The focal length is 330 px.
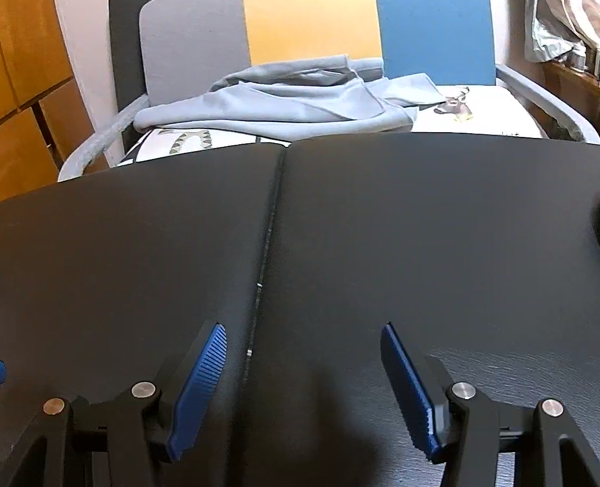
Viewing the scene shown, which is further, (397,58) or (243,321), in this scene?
(397,58)

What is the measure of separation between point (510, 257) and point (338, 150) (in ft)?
0.842

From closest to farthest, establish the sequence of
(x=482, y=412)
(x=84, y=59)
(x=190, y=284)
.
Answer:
(x=482, y=412) → (x=190, y=284) → (x=84, y=59)

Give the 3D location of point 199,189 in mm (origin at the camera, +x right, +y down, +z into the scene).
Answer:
(-126, -68, 392)

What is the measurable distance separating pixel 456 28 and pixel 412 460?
1.034m

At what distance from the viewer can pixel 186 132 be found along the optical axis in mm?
741

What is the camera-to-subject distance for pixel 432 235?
281mm

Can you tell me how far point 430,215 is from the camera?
0.301m

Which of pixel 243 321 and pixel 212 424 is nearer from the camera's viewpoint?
pixel 212 424

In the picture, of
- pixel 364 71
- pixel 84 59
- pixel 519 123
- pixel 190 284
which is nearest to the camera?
pixel 190 284

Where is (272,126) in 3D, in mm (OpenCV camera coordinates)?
(-63, -263, 699)

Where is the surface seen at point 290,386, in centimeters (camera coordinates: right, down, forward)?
(-0.6, 9.3, 19.8)

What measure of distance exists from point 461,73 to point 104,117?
4.811ft

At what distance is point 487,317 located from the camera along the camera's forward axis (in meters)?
0.209

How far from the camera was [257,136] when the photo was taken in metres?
0.703

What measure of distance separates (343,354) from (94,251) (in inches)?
12.01

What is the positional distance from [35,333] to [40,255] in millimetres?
151

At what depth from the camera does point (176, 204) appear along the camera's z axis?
0.377 m

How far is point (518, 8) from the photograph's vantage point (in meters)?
0.784

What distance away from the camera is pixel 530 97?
2.123ft

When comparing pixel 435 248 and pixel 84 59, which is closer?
pixel 435 248

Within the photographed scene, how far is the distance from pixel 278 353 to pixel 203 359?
0.132 metres

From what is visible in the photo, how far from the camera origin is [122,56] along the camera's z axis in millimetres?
896
